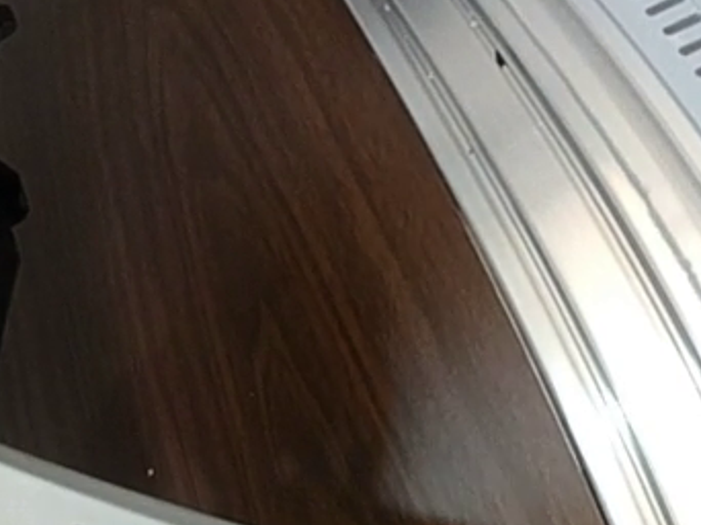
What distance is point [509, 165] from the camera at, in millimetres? That's 245 millimetres.
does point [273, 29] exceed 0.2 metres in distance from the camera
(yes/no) yes
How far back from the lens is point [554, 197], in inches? Roughly 9.2 inches from the viewpoint.
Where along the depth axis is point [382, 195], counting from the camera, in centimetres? Close to 26.1 centimetres.
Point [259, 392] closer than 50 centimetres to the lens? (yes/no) yes
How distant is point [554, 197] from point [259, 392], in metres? Straight line: 0.129 metres.
